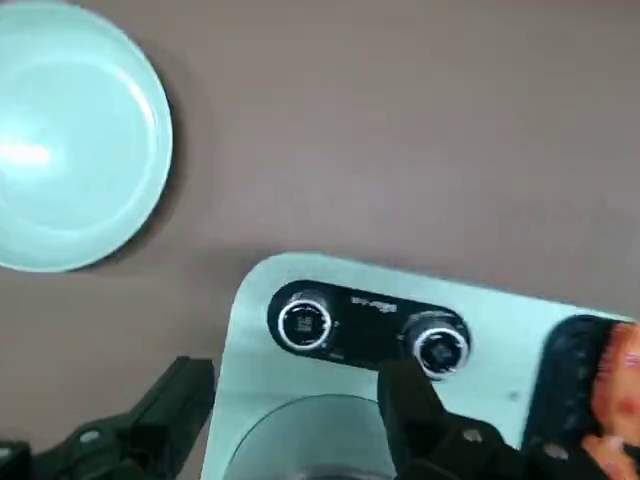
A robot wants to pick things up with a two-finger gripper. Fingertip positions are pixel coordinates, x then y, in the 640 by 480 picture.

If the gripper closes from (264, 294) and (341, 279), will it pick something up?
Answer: No

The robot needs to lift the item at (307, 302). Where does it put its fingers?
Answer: [[267, 300], [346, 333]]

